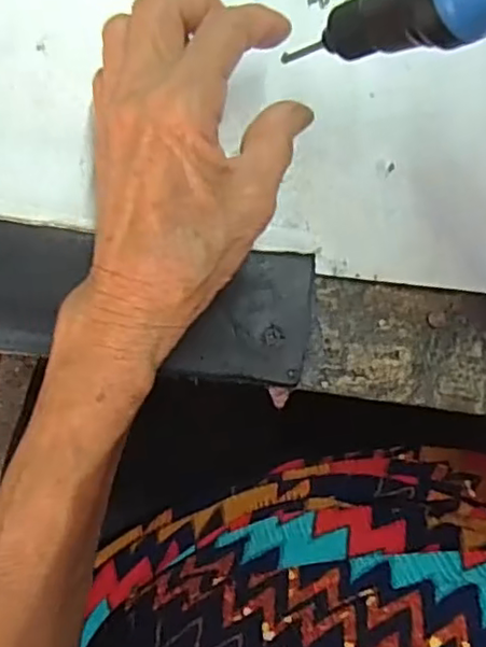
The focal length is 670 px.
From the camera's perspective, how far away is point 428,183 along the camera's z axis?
303mm

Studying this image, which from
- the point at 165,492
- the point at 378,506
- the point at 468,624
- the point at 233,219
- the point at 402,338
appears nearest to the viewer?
the point at 233,219

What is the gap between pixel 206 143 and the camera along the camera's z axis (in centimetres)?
21.6

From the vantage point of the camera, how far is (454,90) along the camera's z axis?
30.8 centimetres

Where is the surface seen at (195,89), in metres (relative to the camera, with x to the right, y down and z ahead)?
(-0.015, -0.076, 0.212)

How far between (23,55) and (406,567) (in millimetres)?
267

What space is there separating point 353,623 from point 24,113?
0.24m

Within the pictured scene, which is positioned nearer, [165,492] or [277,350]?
[277,350]

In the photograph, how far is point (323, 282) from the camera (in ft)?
0.99

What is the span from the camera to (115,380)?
226mm

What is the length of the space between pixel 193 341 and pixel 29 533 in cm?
9.6

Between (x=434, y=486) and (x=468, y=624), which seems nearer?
(x=468, y=624)

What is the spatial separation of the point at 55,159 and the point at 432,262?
0.559 feet

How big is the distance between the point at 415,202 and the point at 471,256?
0.114 ft

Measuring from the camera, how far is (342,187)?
30.0 centimetres

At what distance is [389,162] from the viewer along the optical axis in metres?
0.30

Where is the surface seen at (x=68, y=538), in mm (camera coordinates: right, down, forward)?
(-61, 75, 235)

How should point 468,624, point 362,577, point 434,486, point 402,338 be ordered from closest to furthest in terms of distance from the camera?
point 468,624, point 362,577, point 402,338, point 434,486

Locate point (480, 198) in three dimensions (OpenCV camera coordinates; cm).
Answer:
(10.6, -5.6, 30.5)

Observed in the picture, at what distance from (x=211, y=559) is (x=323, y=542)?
0.171 ft

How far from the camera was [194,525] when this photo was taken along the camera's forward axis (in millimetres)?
341

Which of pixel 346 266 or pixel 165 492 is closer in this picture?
pixel 346 266

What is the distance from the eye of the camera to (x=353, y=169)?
30.0 centimetres
